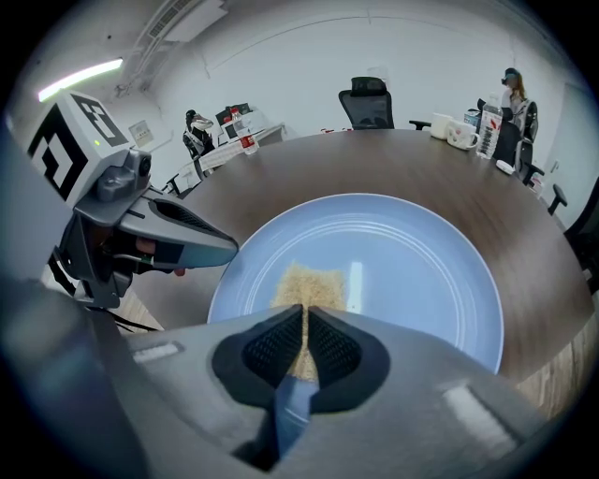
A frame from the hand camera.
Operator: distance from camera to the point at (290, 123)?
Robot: 2179 mm
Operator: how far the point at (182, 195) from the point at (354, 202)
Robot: 2637 mm
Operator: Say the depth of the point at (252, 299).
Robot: 139 mm
